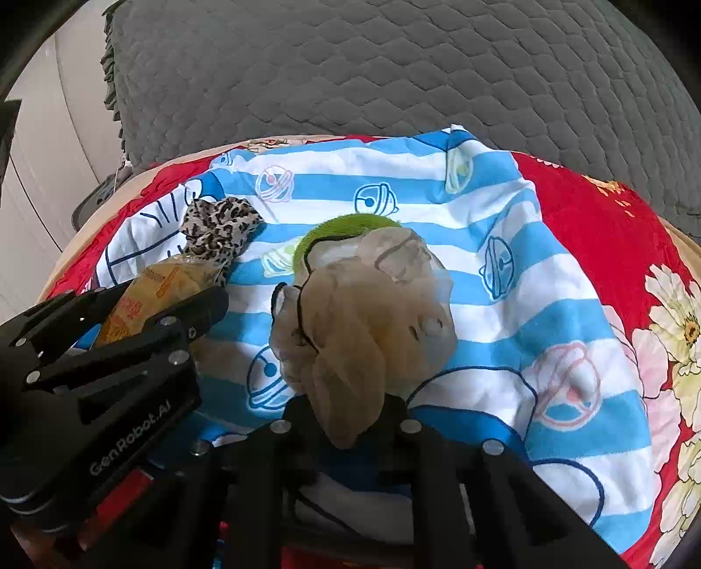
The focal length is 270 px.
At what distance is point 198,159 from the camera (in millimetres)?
352

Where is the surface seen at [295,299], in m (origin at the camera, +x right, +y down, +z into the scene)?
(-0.020, -0.002, 0.099)

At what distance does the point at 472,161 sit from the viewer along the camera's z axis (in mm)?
147

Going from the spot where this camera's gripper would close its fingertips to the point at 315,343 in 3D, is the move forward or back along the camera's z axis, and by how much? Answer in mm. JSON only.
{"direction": "back", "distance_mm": 42}

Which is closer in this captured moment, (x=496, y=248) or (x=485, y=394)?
(x=485, y=394)

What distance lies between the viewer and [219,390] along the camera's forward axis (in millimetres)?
135

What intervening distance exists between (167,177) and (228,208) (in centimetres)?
28.4

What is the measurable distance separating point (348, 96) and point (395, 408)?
0.440 m

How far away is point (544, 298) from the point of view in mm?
98

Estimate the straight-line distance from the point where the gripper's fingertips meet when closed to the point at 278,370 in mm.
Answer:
39

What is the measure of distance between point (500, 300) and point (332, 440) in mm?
117

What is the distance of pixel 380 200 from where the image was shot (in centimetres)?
20.3

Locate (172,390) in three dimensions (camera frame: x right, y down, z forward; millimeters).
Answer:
(-51, 25, 64)

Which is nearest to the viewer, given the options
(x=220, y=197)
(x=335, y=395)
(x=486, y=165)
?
(x=335, y=395)

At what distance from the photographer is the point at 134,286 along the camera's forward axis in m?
0.107

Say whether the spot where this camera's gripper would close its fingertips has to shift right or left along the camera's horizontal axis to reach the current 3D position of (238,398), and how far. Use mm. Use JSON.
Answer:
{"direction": "left", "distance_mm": 61}

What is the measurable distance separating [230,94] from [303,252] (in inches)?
17.20

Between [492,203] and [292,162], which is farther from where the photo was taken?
[292,162]

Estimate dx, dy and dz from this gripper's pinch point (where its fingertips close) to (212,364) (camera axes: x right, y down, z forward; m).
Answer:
(-0.082, -0.001, 0.015)

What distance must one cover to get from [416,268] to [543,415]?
8.1 centimetres

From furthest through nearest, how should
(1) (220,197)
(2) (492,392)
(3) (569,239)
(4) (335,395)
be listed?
1. (1) (220,197)
2. (3) (569,239)
3. (2) (492,392)
4. (4) (335,395)

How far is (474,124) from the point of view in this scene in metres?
0.315

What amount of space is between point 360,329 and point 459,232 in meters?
0.137

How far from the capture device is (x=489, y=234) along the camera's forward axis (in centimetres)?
15.1

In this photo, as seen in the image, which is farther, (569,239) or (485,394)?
(569,239)

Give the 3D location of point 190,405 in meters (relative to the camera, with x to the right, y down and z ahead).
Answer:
(-0.050, 0.032, 0.071)

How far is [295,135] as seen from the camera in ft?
1.294
